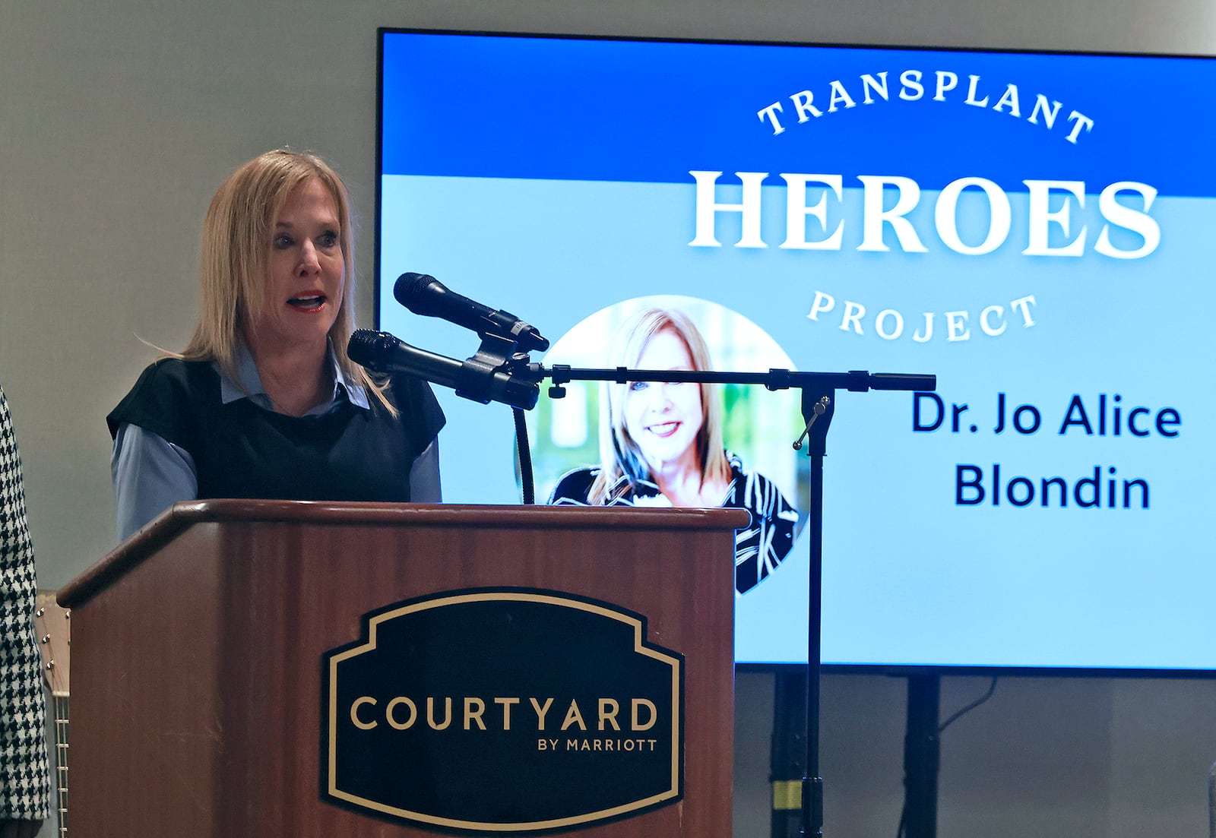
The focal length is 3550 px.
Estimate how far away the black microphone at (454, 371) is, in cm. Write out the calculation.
Opposite edges: (352, 335), (539, 389)
Real size across the view ~ 23.4 cm
Apparent size = sqrt((539 - 352)**2 + (389 - 335)**2) = 195 px
Depth = focal length * real size / apparent size = 3550 * 23.4 / 195 = 426.0 cm
